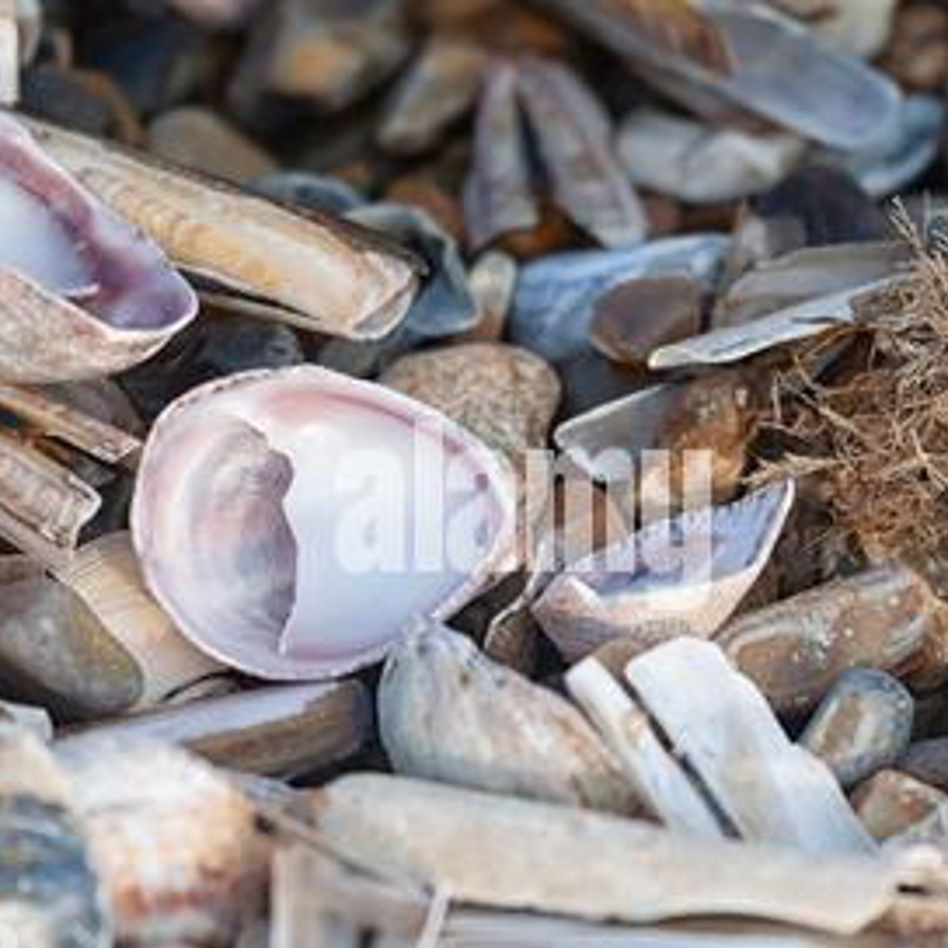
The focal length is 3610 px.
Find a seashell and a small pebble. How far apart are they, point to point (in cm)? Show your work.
Seashell: pixel (573, 873), depth ≈ 34.0 cm
Small pebble: pixel (47, 653), depth ≈ 37.2 cm
Offset across the image ≈ 5.7 cm
Depth offset = 37.2 - 34.0 = 3.2 cm
Distance = sqrt(offset across the image^2 + depth offset^2) = sqrt(5.7^2 + 3.2^2) = 6.5 cm
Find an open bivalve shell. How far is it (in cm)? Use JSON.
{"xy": [315, 521], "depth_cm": 39.4}
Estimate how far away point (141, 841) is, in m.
0.339
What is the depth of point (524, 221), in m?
0.458
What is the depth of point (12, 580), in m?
0.385
